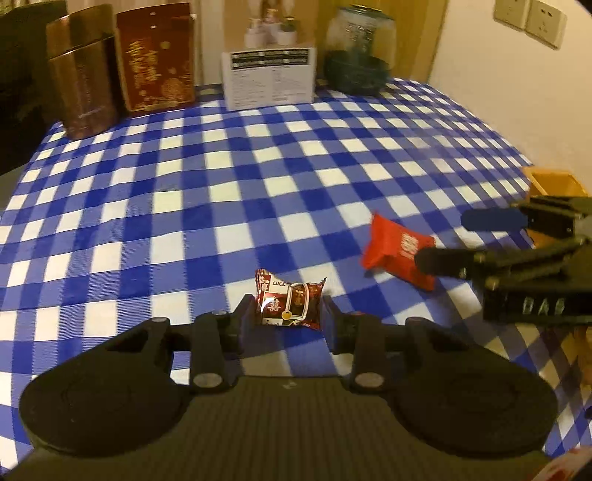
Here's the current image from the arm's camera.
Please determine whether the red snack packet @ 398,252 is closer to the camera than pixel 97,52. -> Yes.
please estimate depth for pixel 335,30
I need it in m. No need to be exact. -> Somewhere near 0.36 metres.
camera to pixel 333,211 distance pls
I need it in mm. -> It's about 243 millimetres away.
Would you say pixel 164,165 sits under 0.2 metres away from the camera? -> No.
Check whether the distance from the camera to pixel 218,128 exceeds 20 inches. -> No.
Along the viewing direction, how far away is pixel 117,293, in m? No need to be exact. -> 0.17 metres.
